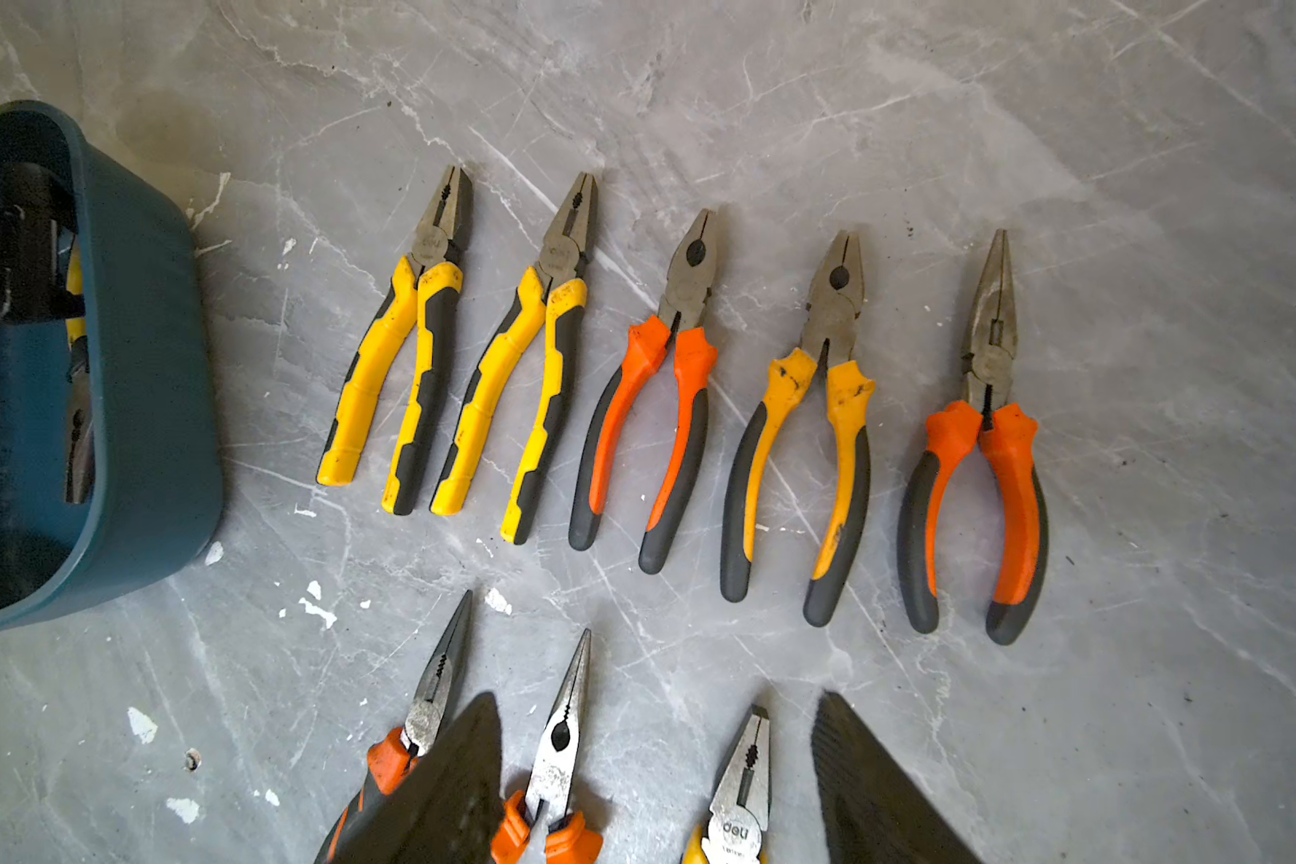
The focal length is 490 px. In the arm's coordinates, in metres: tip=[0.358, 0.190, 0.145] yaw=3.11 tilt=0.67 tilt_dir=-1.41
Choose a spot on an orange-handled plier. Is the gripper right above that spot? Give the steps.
Orange-handled plier: pixel (571, 846)
Going straight down, the gripper lands at: (694, 619)
Gap right in the image ~ -0.051 m
Gap up in the image ~ -0.084 m
Image right, in the arm's axes = (cos(yaw), sin(yaw)) = (cos(3.11), sin(3.11)) = (-1.000, 0.032)
Image up, in the arm's axes = (-sin(yaw), cos(yaw)) = (-0.032, -1.000)
Move = gap right * image right + gap up * image up = -0.051 * (-1.000, 0.032) + (-0.084) * (-0.032, -1.000) = (0.054, 0.082) m
New position = tip + move = (0.358, 0.190) + (0.054, 0.082) = (0.412, 0.272) m
Length of the move = sqrt(0.054**2 + 0.082**2) = 0.098 m
Lined up (within 0.02 m)? 0.098 >= 0.02, so no
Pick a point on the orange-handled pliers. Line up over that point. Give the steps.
Orange-handled pliers: pixel (984, 421)
Going straight down, the gripper lands at: (694, 619)
Gap right in the image ~ 0.126 m
Gap up in the image ~ 0.081 m
Image right, in the arm's axes = (cos(yaw), sin(yaw)) = (cos(3.11), sin(3.11)) = (-1.000, 0.032)
Image up, in the arm's axes = (-sin(yaw), cos(yaw)) = (-0.032, -1.000)
Move = gap right * image right + gap up * image up = 0.126 * (-1.000, 0.032) + 0.081 * (-0.032, -1.000) = (-0.129, -0.077) m
New position = tip + move = (0.358, 0.190) + (-0.129, -0.077) = (0.229, 0.113) m
Length of the move = sqrt((-0.129)**2 + (-0.077)**2) = 0.150 m
Lined up before moving (within 0.02 m)? 0.150 >= 0.02, so no
